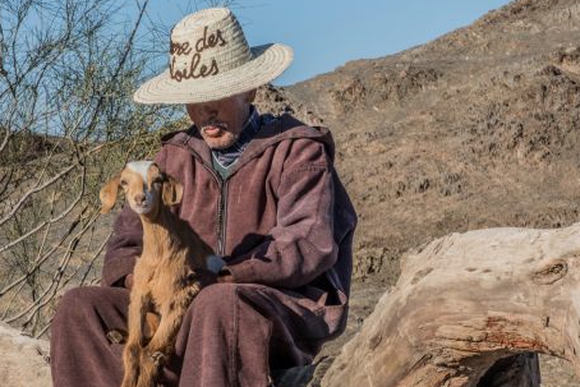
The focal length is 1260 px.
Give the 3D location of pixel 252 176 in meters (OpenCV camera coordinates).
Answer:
(-0.14, -0.06, 4.65)

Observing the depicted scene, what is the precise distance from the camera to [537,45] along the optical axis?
15.9m

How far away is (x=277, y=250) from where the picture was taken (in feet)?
14.5

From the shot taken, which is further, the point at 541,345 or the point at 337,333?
the point at 337,333

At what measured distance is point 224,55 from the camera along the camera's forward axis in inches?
188

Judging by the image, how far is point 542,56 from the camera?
49.9 feet

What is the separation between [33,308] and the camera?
27.4 ft

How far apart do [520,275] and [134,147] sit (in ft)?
16.7

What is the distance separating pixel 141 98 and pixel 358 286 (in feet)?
27.6

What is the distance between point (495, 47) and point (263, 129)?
39.0 ft

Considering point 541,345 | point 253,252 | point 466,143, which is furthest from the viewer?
point 466,143

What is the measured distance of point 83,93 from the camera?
8386 mm

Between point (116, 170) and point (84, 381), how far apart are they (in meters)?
4.52

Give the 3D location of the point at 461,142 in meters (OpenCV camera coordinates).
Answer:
(1.98, -0.59, 14.45)

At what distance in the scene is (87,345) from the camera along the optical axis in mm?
4531

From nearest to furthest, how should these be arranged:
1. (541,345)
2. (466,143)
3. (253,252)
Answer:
1. (541,345)
2. (253,252)
3. (466,143)

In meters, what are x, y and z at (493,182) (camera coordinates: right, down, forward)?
(2.28, -0.13, 14.03)

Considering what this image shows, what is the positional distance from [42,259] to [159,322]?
4.38 m

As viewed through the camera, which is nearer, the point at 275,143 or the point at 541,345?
the point at 541,345

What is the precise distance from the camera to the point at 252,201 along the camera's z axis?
465cm

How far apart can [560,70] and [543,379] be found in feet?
21.9

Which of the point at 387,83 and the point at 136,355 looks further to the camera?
the point at 387,83

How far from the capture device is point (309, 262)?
4.43m
